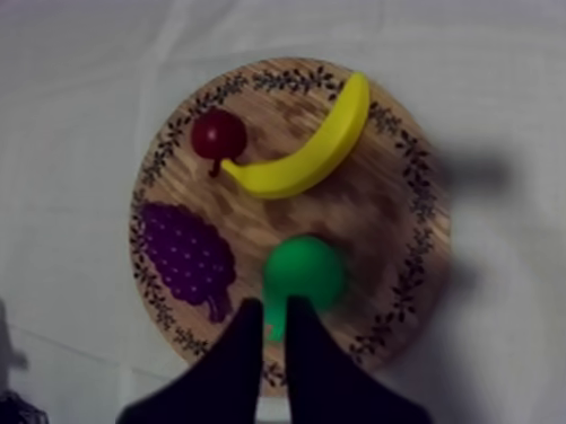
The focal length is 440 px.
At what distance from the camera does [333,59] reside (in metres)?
0.38

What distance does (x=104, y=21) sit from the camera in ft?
1.61

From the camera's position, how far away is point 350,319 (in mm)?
351

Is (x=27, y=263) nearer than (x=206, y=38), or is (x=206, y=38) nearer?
(x=206, y=38)

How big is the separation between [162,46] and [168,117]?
9.3 cm

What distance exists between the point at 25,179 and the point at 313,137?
0.41 m

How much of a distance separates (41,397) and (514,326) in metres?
0.56

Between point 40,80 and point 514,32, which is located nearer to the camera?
point 514,32

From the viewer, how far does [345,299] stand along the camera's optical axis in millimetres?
356

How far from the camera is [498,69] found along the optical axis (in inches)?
12.96

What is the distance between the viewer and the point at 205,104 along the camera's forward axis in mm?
414

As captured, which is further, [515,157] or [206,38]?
[206,38]

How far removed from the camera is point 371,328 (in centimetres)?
34.3

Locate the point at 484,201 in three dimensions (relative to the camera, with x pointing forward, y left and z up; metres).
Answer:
(0.328, -0.162, 0.009)

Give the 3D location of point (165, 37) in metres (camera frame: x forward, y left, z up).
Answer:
(0.450, 0.131, 0.194)

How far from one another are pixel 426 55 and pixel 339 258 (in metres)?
0.19

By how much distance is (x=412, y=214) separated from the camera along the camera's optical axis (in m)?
0.34

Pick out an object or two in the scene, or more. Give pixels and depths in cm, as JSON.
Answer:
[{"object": "pear", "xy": [303, 275], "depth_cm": 32.3}]
